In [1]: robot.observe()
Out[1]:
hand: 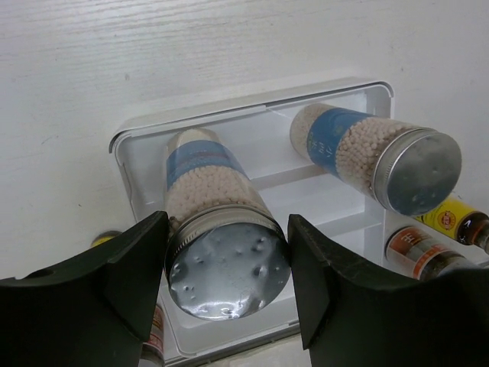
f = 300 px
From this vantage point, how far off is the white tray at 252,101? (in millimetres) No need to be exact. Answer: 277mm
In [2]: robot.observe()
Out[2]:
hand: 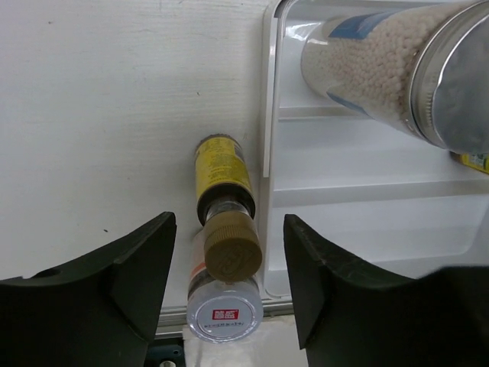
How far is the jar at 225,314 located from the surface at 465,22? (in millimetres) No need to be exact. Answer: 224mm
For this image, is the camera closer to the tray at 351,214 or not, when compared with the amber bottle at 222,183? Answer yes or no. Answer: no
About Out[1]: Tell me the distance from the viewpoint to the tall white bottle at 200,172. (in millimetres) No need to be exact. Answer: 169mm
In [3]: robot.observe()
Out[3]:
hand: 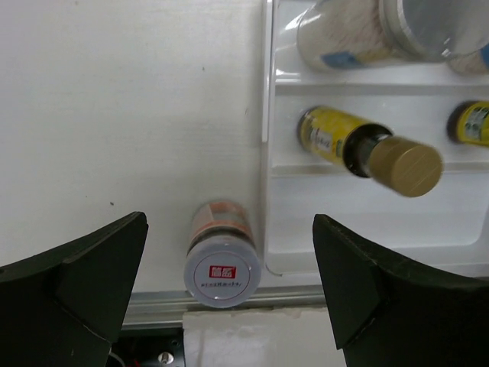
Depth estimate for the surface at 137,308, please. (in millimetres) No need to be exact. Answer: 355mm
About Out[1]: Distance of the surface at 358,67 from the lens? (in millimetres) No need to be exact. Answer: 316mm
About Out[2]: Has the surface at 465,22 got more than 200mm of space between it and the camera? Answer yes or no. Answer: no
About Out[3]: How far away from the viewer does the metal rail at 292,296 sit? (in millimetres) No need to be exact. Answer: 364mm
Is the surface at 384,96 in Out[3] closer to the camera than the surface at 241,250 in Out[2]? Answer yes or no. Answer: no
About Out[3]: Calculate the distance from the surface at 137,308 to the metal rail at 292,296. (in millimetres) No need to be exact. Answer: 186mm
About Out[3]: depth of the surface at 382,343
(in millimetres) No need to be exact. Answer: 76mm
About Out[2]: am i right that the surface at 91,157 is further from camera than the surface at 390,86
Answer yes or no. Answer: yes
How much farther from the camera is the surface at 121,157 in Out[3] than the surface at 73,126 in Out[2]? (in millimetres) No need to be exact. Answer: 43mm
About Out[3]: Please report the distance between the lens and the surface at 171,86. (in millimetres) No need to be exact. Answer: 278mm
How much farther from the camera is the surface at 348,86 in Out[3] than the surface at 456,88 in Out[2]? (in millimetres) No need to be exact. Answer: 174mm
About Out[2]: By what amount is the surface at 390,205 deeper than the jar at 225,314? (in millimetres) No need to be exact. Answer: 83mm
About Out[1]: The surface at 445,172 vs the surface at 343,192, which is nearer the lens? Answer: the surface at 445,172
